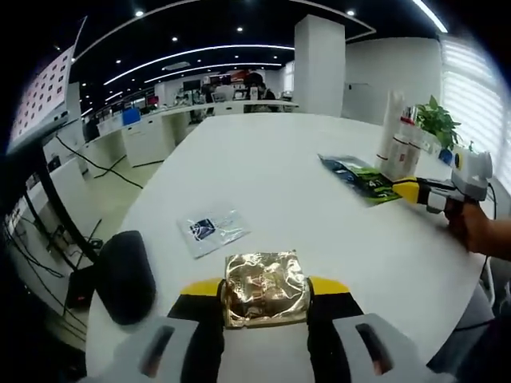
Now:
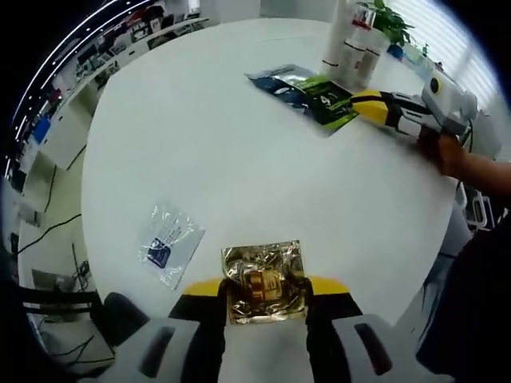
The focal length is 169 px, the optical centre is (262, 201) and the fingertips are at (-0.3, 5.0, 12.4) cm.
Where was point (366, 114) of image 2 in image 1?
[403, 194]
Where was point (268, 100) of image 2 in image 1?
[329, 176]
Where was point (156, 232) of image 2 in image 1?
[210, 217]
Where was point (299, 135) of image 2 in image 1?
[346, 200]
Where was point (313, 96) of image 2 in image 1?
[364, 179]
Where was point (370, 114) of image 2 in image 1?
[406, 194]
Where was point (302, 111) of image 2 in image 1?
[351, 186]
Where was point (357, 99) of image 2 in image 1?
[397, 182]
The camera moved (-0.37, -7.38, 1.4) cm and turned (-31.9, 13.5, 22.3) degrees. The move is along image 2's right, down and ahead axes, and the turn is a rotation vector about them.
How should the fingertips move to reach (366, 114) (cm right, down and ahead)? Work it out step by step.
In image 1: (403, 194)
Lens distortion: too large to triangulate
Depth ~ 15.8 cm
Right of the camera ~ 12.8 cm
Down from the camera ~ -10.7 cm
From the fingertips = (right, down, depth) - fingertips = (12.8, -10.7, 15.8) - (-0.3, 5.0, 12.4) = (13.1, -15.7, 3.4) cm
Between the fingers? no
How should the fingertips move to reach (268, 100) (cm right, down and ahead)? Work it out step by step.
In image 1: (329, 176)
Lens distortion: too large to triangulate
Depth ~ 18.8 cm
Right of the camera ~ 0.8 cm
Down from the camera ~ -12.9 cm
From the fingertips = (right, down, depth) - fingertips = (0.8, -12.9, 18.8) - (-0.3, 5.0, 12.4) = (1.1, -17.9, 6.4) cm
Between the fingers? no
